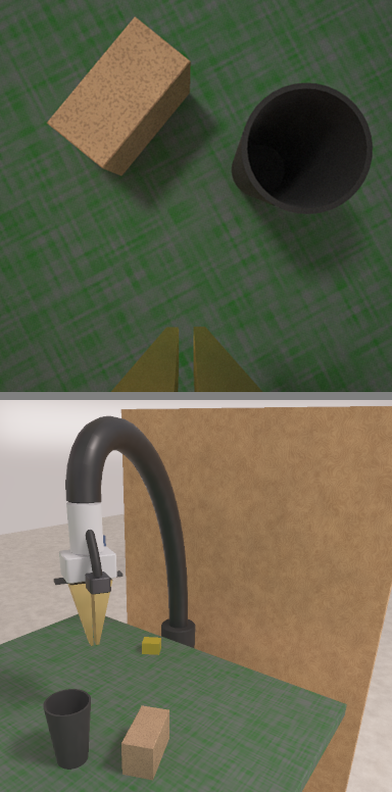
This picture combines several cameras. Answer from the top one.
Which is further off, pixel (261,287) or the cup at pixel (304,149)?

Pixel (261,287) sits farther back.

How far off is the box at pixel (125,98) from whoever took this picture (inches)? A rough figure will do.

About 8 in.

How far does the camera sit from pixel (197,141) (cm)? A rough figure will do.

Looks like 26 cm.

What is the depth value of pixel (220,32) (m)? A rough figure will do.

Roughly 0.26 m.

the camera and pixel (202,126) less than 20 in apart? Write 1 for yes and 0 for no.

1

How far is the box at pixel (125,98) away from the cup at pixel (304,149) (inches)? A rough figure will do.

~5 in

